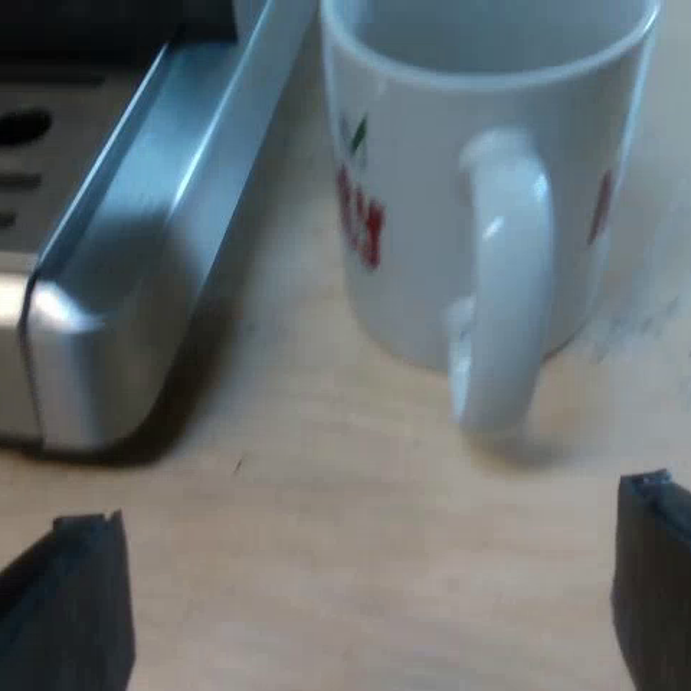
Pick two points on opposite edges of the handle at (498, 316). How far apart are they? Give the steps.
Physical span ≈ 7.3 cm
Edge pixels: (487, 437), (515, 131)
Span in the image = √((515 - 487)² + (437 - 131)²) = 307 px
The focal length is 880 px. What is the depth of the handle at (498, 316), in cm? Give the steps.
Distance from the camera = focal length · physical span / span in the image = 880 · 7.3 / 307 = 20.9 cm
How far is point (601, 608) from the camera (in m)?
0.215
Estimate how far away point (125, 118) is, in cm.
25.9
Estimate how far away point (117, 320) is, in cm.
22.0
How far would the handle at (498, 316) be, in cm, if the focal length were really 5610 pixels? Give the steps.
Distance from the camera = focal length · physical span / span in the image = 5610 · 7.3 / 307 = 133.4 cm
